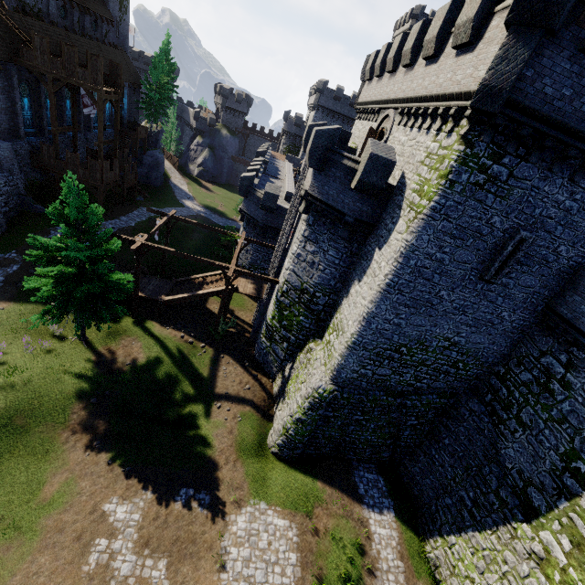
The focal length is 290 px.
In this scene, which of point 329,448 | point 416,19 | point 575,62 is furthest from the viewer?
point 416,19

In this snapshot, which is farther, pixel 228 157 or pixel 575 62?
pixel 228 157

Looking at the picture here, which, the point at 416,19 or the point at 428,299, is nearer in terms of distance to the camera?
the point at 428,299

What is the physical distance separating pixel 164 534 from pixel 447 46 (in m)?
24.9

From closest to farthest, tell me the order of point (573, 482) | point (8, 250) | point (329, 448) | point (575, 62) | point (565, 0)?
point (565, 0)
point (575, 62)
point (573, 482)
point (329, 448)
point (8, 250)

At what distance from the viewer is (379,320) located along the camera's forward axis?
14109 mm

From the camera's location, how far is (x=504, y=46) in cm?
863

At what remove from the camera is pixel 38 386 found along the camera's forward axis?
53.4 feet

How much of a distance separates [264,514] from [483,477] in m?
11.1

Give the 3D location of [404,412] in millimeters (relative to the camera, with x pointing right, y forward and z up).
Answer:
(6490, 16953, -6967)

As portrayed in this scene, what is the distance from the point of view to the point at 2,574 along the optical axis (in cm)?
1113

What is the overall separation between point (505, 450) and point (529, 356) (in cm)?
467

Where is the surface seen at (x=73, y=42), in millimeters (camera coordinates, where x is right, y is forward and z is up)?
(-23108, 30875, 26388)

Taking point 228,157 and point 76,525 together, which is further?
point 228,157

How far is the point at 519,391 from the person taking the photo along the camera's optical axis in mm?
14305

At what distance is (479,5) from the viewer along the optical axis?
32.7 feet

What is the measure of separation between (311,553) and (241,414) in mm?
7972

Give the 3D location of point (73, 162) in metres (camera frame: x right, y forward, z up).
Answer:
(-20.37, 27.22, 12.12)

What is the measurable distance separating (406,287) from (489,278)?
3.48 meters

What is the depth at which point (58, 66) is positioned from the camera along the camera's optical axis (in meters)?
23.5

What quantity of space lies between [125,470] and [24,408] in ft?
20.7

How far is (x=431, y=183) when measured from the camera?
37.7ft

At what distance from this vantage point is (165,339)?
21.6 metres
